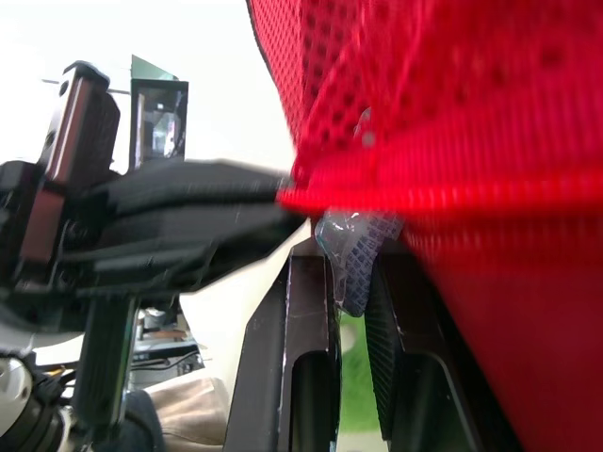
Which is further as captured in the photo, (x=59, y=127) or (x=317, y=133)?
(x=59, y=127)

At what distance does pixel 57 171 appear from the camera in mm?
113

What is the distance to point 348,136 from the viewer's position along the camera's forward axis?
83 millimetres

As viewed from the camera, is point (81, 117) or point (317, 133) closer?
point (317, 133)

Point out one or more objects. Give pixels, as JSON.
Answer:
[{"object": "small clear packet", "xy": [357, 247]}]

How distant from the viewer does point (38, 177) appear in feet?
0.358

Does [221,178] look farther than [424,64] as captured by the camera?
Yes

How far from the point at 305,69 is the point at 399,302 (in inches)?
2.83

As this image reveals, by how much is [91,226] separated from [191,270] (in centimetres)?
4.0

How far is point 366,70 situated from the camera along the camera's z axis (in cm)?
7.8

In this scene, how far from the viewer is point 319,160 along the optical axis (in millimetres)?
85

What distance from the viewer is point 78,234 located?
0.108m

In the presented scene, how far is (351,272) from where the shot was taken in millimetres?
75

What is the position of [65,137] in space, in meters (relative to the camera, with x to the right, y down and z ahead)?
(-0.076, -0.028, 0.116)

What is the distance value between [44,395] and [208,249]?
0.208m

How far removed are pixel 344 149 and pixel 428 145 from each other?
0.84 inches

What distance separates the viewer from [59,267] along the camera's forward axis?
10.8cm

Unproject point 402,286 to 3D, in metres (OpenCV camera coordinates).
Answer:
(0.018, 0.011, 0.066)
